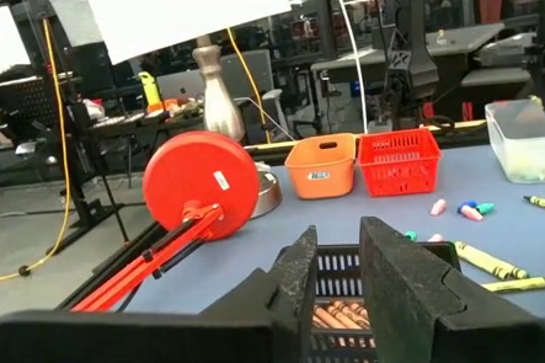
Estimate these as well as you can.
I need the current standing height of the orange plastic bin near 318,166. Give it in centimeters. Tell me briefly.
Its top is 5.5 cm up.
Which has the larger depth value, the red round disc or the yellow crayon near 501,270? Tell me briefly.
The red round disc is the farther one.
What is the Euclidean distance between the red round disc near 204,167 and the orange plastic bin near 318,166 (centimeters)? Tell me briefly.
Around 16.9 cm, point to point.
